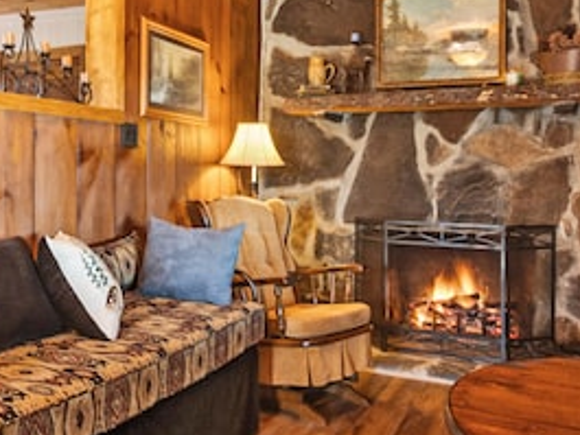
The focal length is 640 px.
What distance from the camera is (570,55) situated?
3740 millimetres

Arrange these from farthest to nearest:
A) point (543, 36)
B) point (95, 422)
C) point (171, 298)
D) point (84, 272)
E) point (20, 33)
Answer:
point (20, 33)
point (543, 36)
point (171, 298)
point (84, 272)
point (95, 422)

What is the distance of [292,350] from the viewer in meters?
3.14

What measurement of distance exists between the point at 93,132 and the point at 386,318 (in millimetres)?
2269

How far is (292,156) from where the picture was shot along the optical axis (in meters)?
4.66

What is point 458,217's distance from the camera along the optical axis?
4.21 metres

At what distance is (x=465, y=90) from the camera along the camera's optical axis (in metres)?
3.97

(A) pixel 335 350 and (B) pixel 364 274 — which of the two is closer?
(A) pixel 335 350

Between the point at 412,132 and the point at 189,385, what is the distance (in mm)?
2527

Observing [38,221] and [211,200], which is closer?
[38,221]

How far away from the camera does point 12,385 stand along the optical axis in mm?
1794

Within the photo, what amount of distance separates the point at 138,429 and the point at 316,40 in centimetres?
317

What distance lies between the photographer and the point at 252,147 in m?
4.09

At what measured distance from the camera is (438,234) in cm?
417

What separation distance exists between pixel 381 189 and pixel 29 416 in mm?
3107

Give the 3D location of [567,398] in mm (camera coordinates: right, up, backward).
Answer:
(526, -343, -1291)

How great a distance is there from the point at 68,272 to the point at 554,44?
9.89ft

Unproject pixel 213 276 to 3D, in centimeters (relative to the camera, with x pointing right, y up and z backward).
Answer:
(-37, -27, -299)

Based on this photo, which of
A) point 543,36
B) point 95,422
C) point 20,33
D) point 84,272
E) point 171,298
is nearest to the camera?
point 95,422

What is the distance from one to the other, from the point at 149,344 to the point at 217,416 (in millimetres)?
555

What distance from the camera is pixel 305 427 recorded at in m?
3.13

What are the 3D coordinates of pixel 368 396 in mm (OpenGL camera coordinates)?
(409, -956, -3556)

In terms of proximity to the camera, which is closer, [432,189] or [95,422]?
[95,422]
